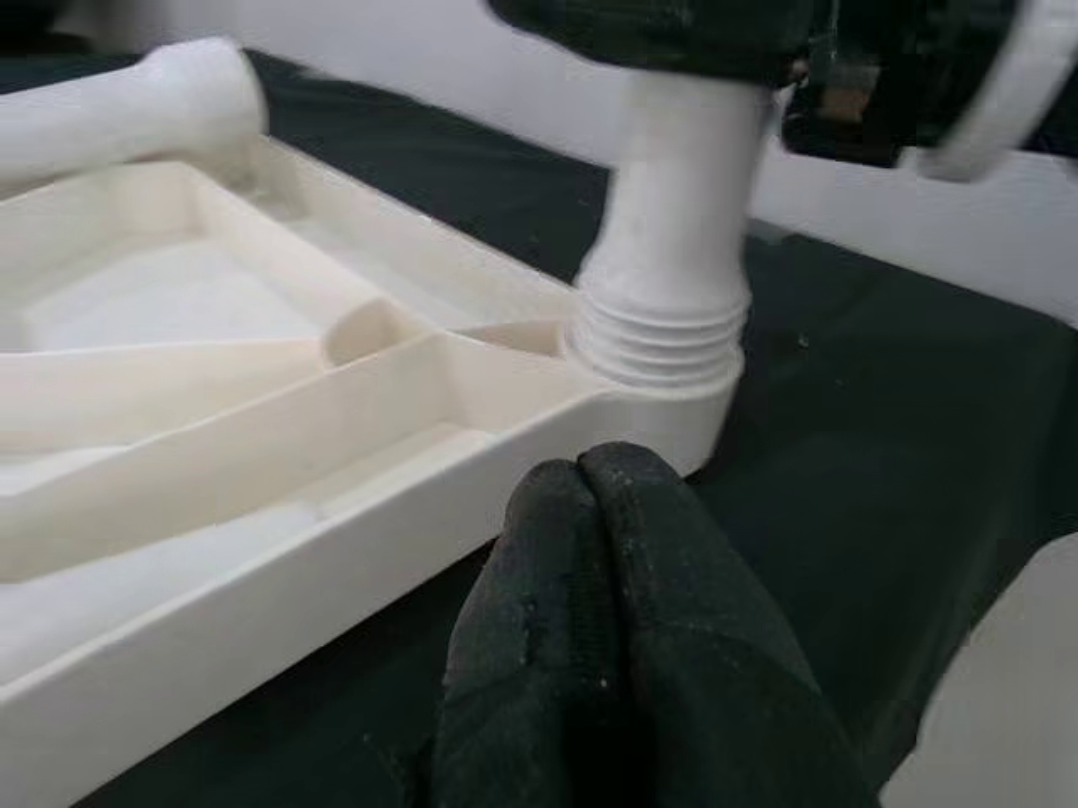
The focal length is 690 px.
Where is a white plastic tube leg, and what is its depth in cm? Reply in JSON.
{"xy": [189, 100], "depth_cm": 34.6}
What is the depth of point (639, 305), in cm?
20.2
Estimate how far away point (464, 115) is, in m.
0.587
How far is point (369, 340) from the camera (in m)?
0.253
